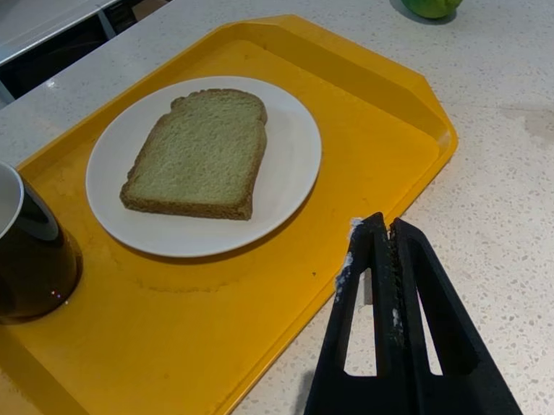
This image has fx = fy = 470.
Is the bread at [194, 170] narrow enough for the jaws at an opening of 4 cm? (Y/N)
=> N.
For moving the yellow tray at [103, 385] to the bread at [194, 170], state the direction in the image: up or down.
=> up
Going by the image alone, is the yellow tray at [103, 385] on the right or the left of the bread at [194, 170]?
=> left
